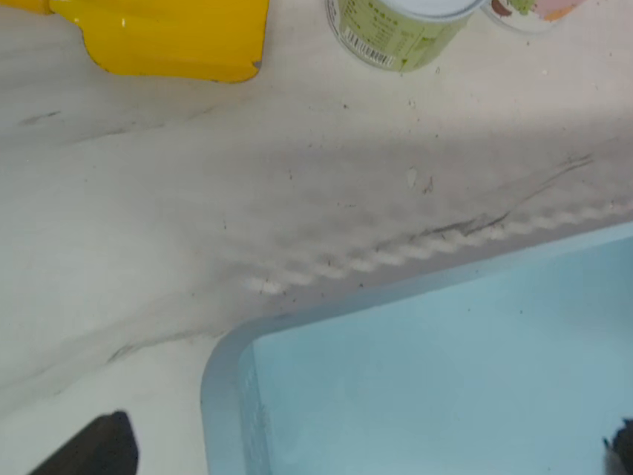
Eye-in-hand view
How far does the spot at <391, 243> lie from the point of view of this shot, in centimetres? Roughly is fine. 26
Where along the depth axis is the spot at <139, 90>, counting from the camera, in centimetres? Roughly is fine. 25
What's the depth of the spot at <444, 136> in this frame, in centimetres? Roughly is fine. 26
Along the viewing direction, how far away is the spot at <514, 98>, in centimetres? Roughly is fine. 27
From the spot at <544, 128>, how far is the spot at <139, 90>, in centimetres? Roughly is fine. 22
Checking: how far is the spot at <391, 243> from the spot at <514, 98>, in centimetres? Roughly is fine. 11
